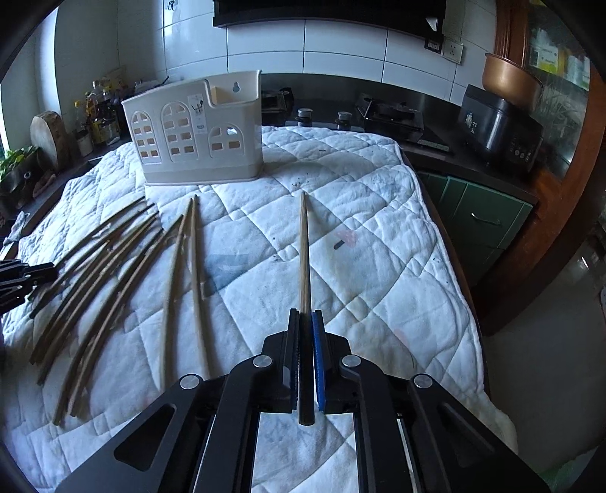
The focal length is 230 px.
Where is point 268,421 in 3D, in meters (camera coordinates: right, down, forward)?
(-0.020, 0.099, 0.115)

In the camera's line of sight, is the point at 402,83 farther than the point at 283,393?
Yes

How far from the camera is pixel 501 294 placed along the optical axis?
2.231 ft

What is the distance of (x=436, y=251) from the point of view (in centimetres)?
21.3

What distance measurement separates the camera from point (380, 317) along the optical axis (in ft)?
0.547

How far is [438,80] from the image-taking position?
65.2 centimetres

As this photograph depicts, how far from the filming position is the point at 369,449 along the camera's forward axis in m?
0.038

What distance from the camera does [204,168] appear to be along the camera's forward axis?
27.2cm

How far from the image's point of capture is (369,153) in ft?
1.195

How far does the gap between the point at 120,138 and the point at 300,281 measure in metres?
0.961

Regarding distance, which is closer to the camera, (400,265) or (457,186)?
(400,265)

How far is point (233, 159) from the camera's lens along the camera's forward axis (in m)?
0.266

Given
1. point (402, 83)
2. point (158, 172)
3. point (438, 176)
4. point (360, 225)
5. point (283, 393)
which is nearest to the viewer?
point (283, 393)

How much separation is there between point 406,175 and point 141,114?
1.243 feet

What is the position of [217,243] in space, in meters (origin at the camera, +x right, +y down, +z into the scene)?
(-0.080, -0.014, 0.213)

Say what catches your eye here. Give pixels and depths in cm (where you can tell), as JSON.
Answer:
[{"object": "loose chopsticks", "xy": [114, 258], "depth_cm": 18.7}, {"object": "dark cooker", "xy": [496, 129]}, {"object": "stove", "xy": [390, 116], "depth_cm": 59.5}, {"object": "pale chopstick", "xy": [304, 247], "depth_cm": 17.7}]

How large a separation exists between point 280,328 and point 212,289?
6.5 centimetres

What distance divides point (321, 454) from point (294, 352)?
0.280 ft
